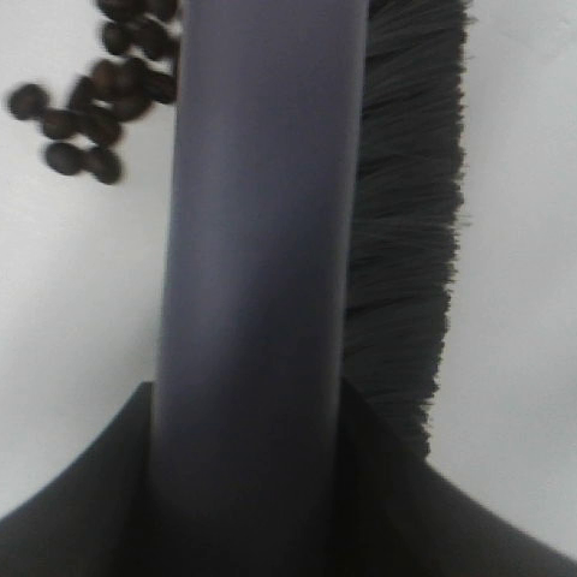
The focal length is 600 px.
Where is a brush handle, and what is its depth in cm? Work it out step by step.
Position in the image: (245, 397)
Opposite edges: (166, 279), (342, 292)
Apparent span = √((342 - 166)² + (292 - 279)²) = 176 px
Actual span ≈ 2.8 cm
Depth = focal length · actual span / apparent span = 600 · 2.8 / 176 = 9.5 cm
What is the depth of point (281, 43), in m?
0.091
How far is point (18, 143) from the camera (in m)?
0.137
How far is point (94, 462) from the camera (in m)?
0.086
